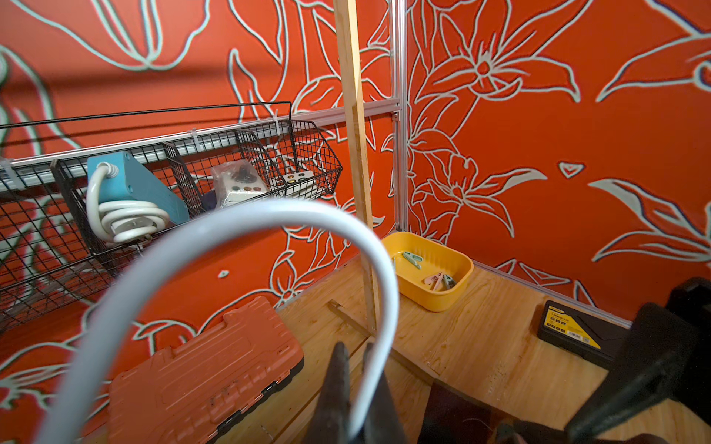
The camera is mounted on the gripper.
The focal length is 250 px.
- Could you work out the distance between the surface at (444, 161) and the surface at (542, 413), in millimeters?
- 560 mm
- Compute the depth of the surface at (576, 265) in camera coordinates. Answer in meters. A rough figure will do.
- 0.59 m
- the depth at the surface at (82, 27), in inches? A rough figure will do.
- 12 in
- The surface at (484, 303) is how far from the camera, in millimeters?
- 564 mm
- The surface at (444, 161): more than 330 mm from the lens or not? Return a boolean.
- True
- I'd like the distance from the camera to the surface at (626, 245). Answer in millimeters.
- 510 mm
